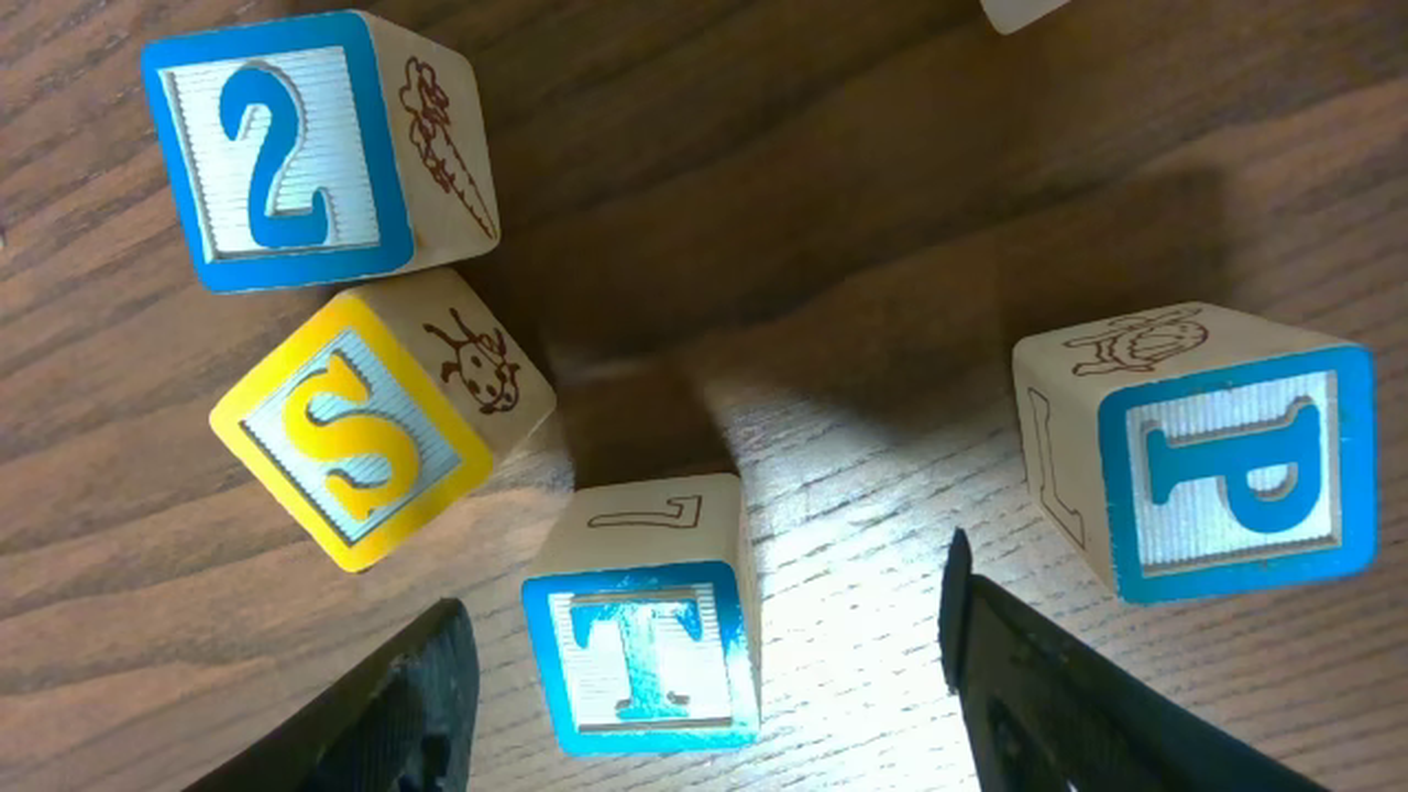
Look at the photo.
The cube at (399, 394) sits 9.3 cm from the camera.
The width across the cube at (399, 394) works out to 4.1 cm.
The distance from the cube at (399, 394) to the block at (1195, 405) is 9.9 cm.
